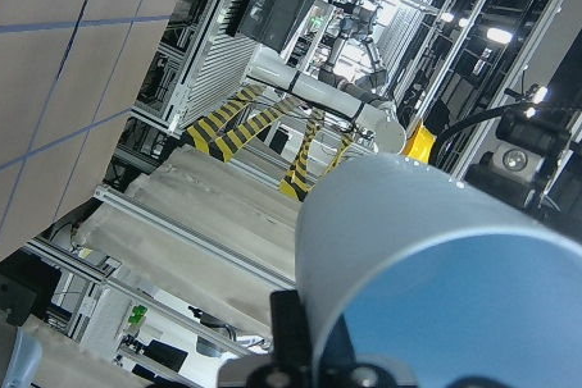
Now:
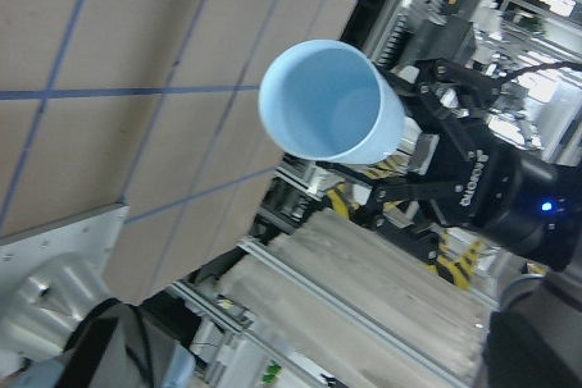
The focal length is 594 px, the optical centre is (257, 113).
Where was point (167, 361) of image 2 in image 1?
[8, 355]
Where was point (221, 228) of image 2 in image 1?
[71, 182]
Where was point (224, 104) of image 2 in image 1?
[64, 43]
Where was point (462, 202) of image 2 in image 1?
moved
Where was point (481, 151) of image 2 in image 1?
moved
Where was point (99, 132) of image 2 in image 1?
out of view
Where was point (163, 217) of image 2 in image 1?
out of view
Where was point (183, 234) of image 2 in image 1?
[27, 194]
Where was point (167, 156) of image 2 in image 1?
out of view
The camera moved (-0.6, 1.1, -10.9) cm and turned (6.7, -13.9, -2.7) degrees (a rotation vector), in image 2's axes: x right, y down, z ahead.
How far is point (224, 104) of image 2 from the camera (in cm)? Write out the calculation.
Match in image 1: (64, 43)
Lens distortion: small
With the camera's turn undone = (64, 43) rotated by (-6.7, 13.9, 2.7) degrees = (217, 109)
Disparity in x = 217 − 224 = -7 px, too small to triangulate
Depth by eye ≈ 109.1 cm
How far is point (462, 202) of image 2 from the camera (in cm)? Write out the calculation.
Match in image 1: it moved, so can't triangulate
Depth by eye ≈ 42.9 cm
